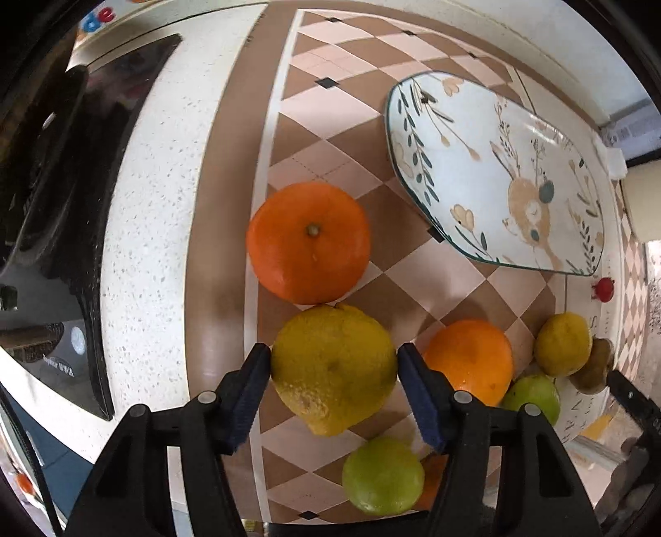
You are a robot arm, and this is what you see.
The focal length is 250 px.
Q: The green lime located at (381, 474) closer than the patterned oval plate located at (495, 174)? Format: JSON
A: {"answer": true}
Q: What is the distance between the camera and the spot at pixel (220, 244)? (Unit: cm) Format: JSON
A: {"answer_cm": 14.8}
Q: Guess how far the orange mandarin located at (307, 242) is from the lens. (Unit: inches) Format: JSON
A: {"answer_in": 4.2}
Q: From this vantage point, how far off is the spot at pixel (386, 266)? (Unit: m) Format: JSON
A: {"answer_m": 0.157}
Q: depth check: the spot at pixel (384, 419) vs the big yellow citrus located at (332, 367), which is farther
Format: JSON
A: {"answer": "spot at pixel (384, 419)"}
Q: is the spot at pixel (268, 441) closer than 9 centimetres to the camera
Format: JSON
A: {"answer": false}
